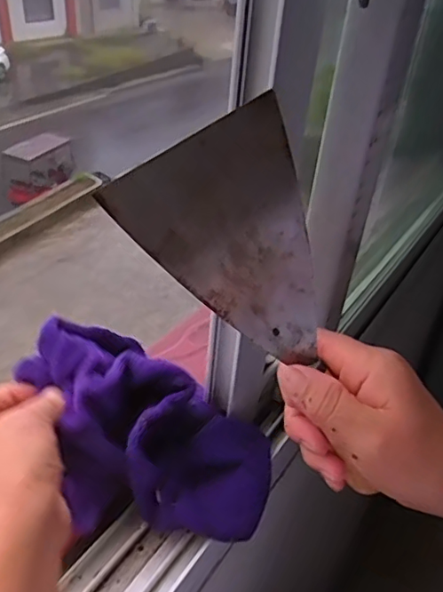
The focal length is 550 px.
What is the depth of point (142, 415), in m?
0.326
